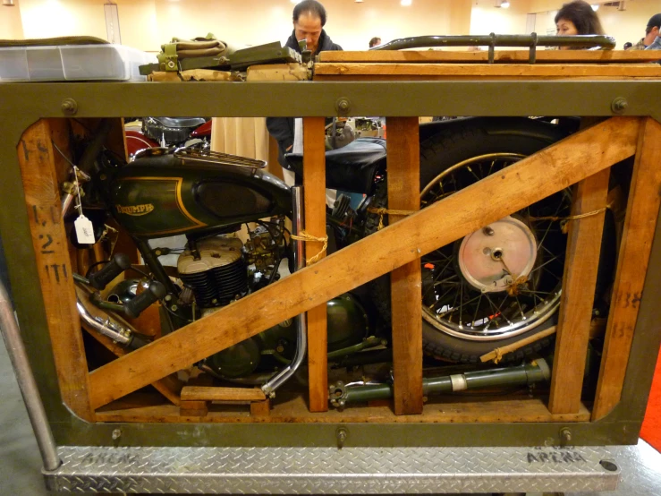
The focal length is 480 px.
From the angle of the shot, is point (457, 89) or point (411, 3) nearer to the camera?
point (457, 89)

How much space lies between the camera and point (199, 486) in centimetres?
154

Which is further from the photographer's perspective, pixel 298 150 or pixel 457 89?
pixel 298 150

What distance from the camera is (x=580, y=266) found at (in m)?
1.50

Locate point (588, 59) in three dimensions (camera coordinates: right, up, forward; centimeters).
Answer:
(77, 56, 143)

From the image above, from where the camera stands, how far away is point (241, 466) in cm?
156

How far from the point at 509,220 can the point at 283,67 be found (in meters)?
0.89

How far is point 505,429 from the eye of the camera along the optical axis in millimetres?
1614

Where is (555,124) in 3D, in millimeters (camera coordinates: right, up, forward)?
(778, 430, 1656)

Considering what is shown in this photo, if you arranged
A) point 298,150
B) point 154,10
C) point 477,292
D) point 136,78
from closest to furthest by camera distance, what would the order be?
1. point 136,78
2. point 477,292
3. point 298,150
4. point 154,10

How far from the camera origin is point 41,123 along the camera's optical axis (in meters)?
1.37

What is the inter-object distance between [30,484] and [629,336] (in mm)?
2237

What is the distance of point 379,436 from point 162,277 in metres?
0.97

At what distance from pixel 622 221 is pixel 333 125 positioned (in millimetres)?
1181

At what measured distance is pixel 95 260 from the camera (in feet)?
6.74

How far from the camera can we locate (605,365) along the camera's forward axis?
5.10 ft

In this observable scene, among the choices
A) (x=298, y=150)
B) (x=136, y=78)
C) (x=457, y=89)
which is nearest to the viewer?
(x=457, y=89)

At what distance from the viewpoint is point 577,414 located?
1.63 metres

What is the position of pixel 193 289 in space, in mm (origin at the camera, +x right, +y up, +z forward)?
(-496, -151, 1732)

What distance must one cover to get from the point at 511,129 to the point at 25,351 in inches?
64.6

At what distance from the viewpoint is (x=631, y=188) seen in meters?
1.41

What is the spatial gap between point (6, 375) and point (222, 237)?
167 cm
